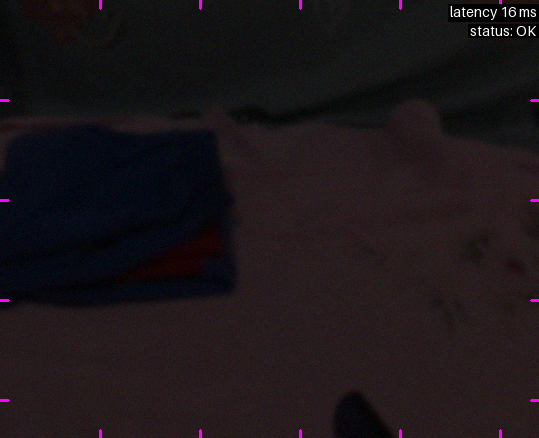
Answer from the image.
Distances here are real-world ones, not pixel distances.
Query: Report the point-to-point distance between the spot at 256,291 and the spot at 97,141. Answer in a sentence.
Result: The vector from the spot at 256,291 to the spot at 97,141 has a length of 18.0 cm.
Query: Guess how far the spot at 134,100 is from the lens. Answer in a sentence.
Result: The camera is separated from the spot at 134,100 by 55.4 cm.
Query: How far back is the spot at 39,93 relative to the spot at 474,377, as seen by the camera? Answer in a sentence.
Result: Taking the spot at 474,377 as the reference, the spot at 39,93 is farther away by 33.4 cm.
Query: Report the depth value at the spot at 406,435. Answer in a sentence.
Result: By my estimate, the spot at 406,435 is 19.2 cm from the camera.
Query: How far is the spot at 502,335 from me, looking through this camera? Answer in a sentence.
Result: The distance between the lens and the spot at 502,335 is 26.1 cm.
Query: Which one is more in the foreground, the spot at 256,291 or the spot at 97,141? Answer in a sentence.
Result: Of the spot at 97,141 and the spot at 256,291, the one nearer the lens is the spot at 256,291.
